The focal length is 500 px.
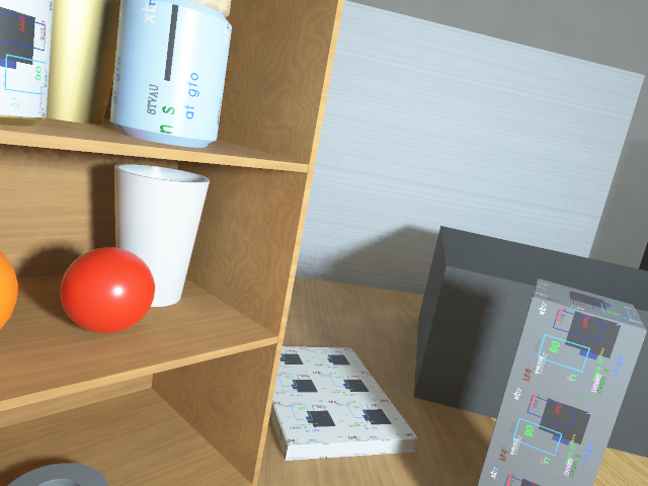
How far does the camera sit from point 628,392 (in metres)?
0.56

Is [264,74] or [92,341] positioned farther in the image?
[264,74]

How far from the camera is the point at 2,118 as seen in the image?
23.9cm

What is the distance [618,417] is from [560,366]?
1.004 feet

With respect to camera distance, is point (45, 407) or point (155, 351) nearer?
point (155, 351)

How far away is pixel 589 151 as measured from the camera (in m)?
1.04

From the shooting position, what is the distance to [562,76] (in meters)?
0.99

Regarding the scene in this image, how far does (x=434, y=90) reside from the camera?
979 millimetres

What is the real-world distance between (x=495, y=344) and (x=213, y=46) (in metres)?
0.45

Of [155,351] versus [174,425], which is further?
[174,425]

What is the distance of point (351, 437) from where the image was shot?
0.48 meters

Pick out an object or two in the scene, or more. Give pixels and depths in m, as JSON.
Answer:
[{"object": "book", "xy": [333, 407], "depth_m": 0.529}, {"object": "cup", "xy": [159, 222], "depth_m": 0.375}, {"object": "ball", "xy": [107, 290], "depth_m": 0.315}]

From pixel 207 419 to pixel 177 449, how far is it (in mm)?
33

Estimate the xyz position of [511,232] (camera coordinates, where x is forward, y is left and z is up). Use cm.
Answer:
(106.7, -40.7, 2.3)

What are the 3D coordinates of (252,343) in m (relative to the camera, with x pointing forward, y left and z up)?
(0.368, 0.051, -0.073)

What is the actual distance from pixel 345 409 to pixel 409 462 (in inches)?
3.29

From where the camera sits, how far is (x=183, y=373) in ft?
1.58

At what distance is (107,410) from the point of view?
47.8 centimetres
